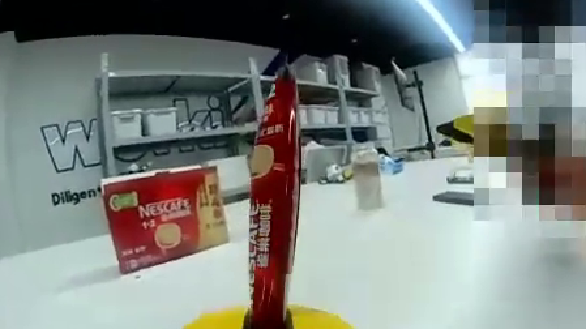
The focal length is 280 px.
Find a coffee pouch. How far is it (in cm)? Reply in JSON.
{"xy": [273, 230], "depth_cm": 10.0}
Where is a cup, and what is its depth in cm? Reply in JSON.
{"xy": [367, 179], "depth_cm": 69.2}
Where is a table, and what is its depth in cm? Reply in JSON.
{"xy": [430, 295], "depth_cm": 24.0}
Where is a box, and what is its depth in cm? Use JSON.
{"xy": [166, 218], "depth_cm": 49.8}
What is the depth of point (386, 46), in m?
3.964
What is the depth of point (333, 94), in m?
3.642
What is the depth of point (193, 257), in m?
0.513
